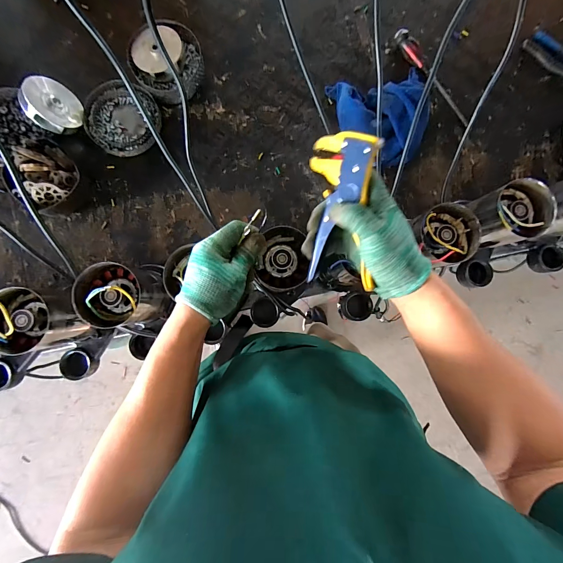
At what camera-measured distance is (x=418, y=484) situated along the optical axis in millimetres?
210

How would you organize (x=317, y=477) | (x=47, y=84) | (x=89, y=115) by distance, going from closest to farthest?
(x=317, y=477), (x=47, y=84), (x=89, y=115)

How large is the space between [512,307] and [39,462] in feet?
7.314

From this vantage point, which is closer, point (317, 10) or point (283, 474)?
point (283, 474)

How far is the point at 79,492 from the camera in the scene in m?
0.298

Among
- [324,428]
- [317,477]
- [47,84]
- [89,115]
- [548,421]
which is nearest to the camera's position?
[317,477]

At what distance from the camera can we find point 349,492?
194 millimetres

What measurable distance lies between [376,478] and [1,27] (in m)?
1.055

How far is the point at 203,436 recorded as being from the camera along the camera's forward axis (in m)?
0.291

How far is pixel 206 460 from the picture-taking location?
0.828 feet

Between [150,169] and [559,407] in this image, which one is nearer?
[559,407]

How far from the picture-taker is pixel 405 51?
613 mm

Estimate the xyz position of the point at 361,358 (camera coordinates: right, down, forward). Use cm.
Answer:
(12.0, 11.4, 45.3)

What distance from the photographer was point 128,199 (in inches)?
23.84

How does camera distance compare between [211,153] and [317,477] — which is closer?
[317,477]

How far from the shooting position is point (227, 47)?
0.624m

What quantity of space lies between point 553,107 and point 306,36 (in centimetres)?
54.0

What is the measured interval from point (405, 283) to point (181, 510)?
27.2cm

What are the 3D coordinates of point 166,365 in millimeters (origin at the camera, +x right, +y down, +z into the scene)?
(-125, 91, 331)

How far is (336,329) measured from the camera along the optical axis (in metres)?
1.340

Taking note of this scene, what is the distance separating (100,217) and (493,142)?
2.665ft

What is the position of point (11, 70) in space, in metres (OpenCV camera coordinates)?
(-0.589, -0.458, 0.661)

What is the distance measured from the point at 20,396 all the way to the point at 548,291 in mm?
2403
